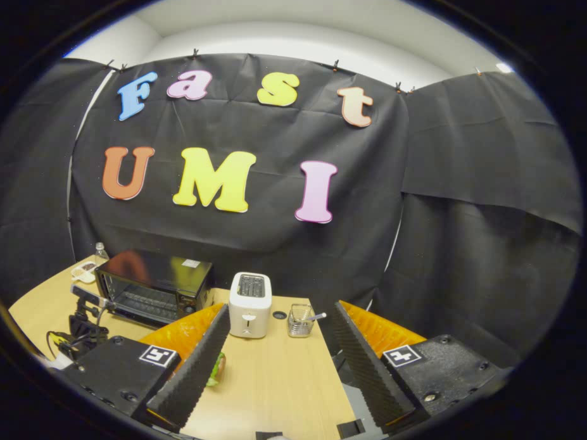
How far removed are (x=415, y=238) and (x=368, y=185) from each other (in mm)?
352

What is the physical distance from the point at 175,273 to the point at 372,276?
2.834 feet

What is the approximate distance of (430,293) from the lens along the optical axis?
24.76 inches

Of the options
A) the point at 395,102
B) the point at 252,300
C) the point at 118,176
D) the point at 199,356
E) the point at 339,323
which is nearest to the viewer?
the point at 199,356

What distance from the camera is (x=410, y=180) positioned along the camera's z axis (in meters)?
0.865

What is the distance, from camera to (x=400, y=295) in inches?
30.91

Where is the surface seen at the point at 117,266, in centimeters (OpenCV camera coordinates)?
(-48.2, 14.2, 38.8)

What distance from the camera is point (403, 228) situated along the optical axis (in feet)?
2.905

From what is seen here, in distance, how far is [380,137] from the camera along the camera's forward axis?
872mm

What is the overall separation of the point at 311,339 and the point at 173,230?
0.716m

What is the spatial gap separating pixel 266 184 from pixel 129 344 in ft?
2.588

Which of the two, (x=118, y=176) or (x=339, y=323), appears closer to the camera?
(x=339, y=323)

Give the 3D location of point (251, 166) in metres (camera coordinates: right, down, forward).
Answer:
(-0.168, -0.249, 0.795)

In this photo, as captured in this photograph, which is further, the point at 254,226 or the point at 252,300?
the point at 254,226

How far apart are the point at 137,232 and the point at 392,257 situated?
1.218m

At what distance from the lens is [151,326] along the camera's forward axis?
0.381 m

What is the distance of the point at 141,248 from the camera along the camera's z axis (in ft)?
2.362

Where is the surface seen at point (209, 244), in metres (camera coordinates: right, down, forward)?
(-0.342, 0.111, 0.778)

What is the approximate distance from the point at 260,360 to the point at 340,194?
76.0cm

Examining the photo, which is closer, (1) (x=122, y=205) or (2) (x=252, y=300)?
(2) (x=252, y=300)

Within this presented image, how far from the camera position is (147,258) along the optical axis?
50.2 cm

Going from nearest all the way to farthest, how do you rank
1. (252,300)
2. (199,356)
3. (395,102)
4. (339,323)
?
(199,356) < (339,323) < (252,300) < (395,102)

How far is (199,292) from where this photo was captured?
1.384ft
